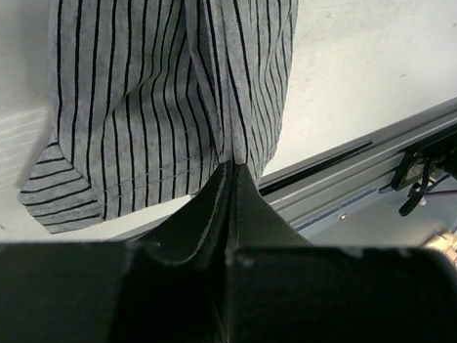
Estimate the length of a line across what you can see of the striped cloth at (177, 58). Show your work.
True size ≈ 11.2 cm
Endpoints: (49, 42), (288, 72)
Apparent size = √((288 - 49)² + (72 - 42)²) = 241 px
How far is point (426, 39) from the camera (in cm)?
29.4
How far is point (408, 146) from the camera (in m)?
0.409
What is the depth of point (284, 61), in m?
0.197
